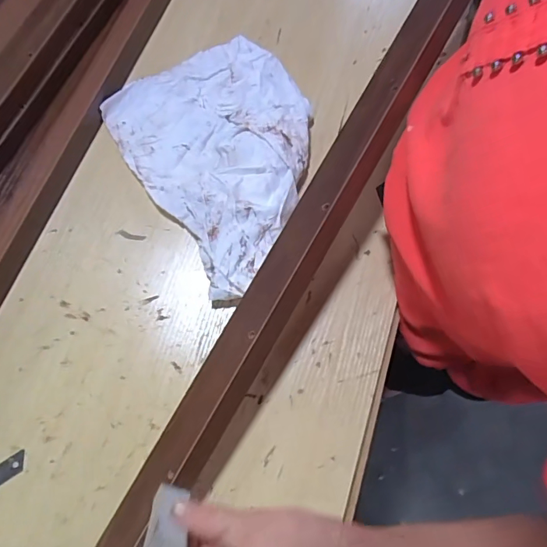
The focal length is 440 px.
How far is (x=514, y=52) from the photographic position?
24.7 centimetres

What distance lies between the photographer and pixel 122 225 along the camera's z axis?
1.590 feet

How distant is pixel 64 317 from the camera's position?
450 mm

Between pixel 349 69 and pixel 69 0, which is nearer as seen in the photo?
pixel 69 0

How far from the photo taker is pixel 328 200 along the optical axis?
390mm

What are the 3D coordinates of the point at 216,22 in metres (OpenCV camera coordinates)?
(-0.077, -0.333, 0.574)

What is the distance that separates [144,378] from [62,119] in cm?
31.7

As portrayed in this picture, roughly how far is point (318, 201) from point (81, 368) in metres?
0.287

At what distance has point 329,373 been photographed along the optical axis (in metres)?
0.441

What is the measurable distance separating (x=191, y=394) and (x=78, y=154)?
319 millimetres

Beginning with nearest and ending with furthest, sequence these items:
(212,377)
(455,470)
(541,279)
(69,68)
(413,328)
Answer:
1. (541,279)
2. (212,377)
3. (413,328)
4. (69,68)
5. (455,470)

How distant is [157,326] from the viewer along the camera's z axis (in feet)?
1.475

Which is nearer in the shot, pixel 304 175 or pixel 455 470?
pixel 304 175

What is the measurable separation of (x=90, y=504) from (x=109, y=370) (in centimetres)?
11.9

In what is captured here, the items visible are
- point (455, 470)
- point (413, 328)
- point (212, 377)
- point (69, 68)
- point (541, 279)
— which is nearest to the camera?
point (541, 279)

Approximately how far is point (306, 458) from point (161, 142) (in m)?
0.379

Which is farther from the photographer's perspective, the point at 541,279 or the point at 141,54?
the point at 141,54

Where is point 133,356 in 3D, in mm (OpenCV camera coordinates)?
(-143, 84, 441)

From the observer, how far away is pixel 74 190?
0.495 metres

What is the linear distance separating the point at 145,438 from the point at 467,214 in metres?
0.340

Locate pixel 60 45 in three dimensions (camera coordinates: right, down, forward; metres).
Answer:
(-0.243, -0.260, 0.483)

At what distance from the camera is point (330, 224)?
387 mm

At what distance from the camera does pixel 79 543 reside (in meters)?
0.387
